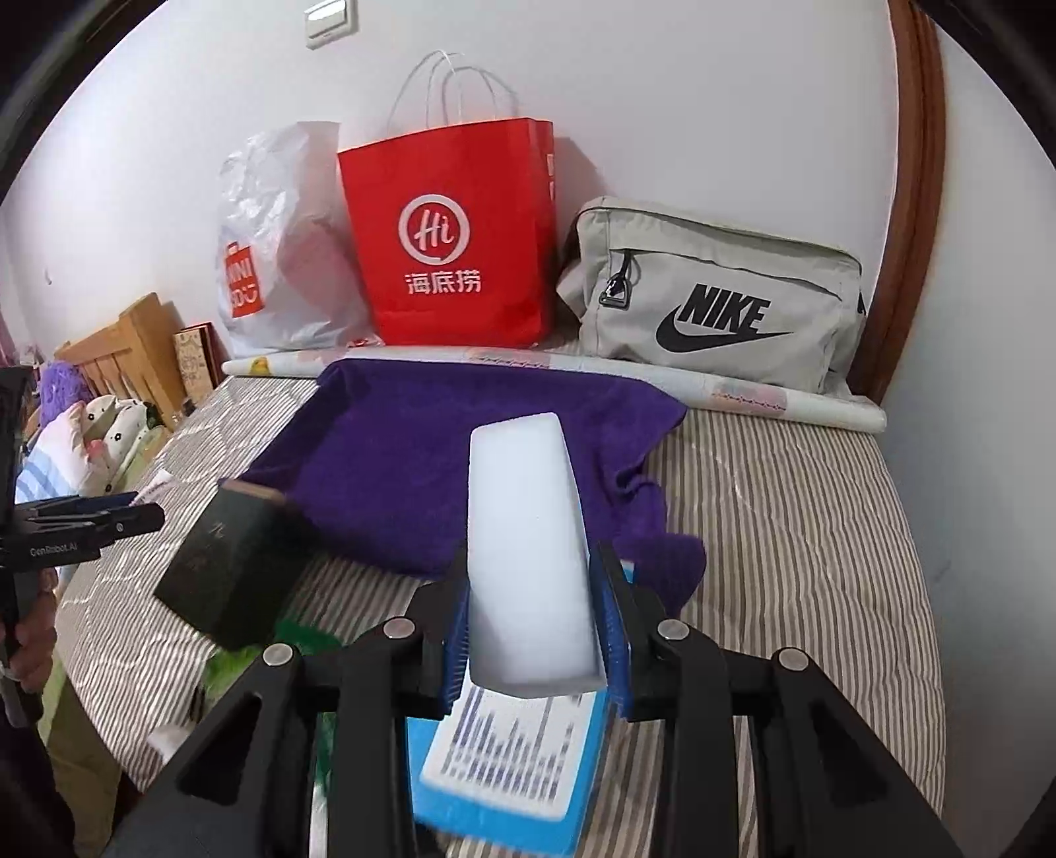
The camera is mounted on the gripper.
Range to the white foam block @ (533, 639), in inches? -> 3.7 in
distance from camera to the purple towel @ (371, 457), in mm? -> 355 mm
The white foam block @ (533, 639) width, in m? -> 0.033 m
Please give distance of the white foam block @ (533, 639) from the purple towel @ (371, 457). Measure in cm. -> 30.4 cm
